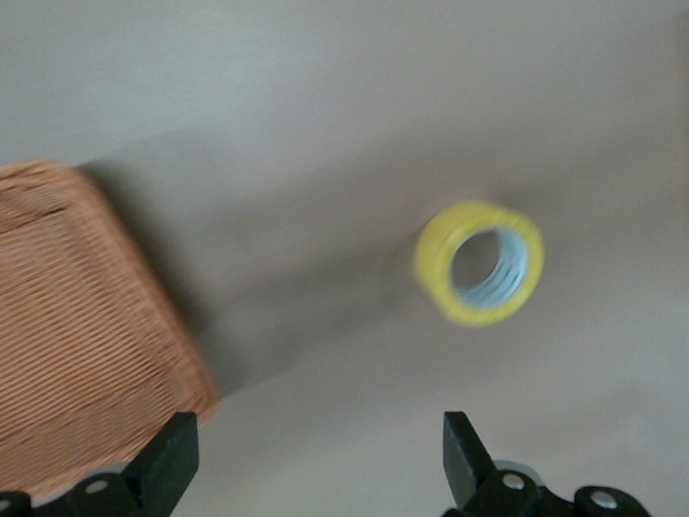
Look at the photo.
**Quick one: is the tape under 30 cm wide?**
yes

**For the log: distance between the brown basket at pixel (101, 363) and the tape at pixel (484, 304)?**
I get 36.7 cm.

